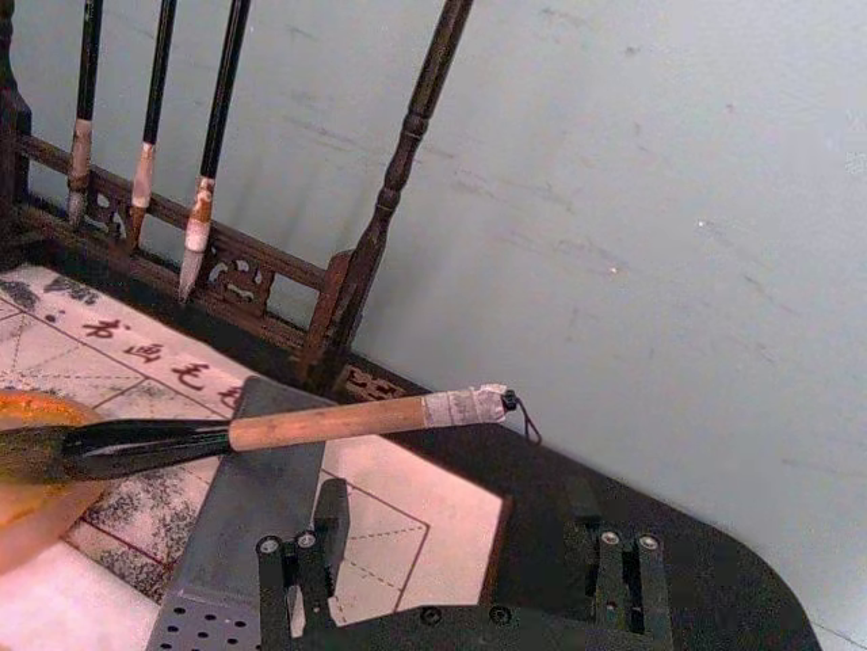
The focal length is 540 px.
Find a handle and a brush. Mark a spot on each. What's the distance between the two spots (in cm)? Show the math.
Handle: at (470, 406), depth ≈ 20.5 cm
Brush: at (113, 448), depth ≈ 22.4 cm
Offset in the image plane ≈ 15.1 cm
Depth offset = 22.4 − 20.5 = 1.9 cm
Straight-line distance = √(offset in the image plane² + depth offset²) = √(15.1² + 1.9²) = 15.2 cm
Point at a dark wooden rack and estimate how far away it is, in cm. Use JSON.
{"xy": [241, 267], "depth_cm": 33.4}
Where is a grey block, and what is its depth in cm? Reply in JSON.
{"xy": [263, 491], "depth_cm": 22.1}
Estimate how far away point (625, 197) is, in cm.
36.4
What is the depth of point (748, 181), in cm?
33.9
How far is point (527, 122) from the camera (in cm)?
36.5
